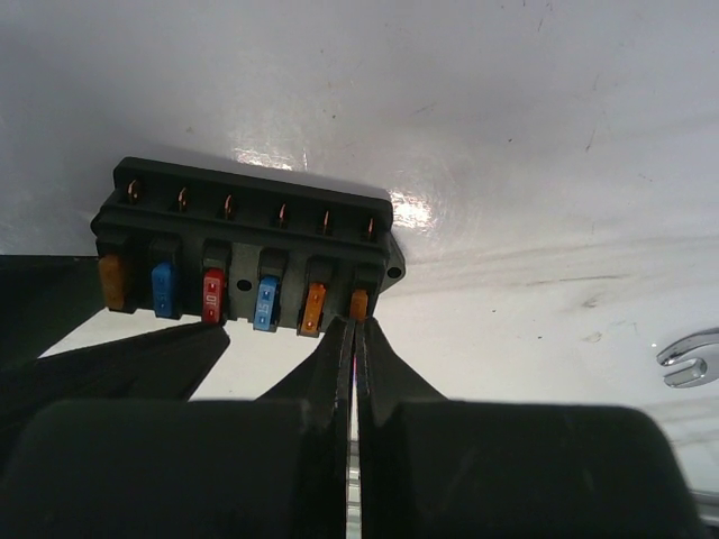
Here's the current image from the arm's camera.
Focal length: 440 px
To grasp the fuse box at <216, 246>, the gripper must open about 0.049 m.
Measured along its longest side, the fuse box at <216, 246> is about 0.106 m.
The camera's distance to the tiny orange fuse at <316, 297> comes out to 0.140 m.
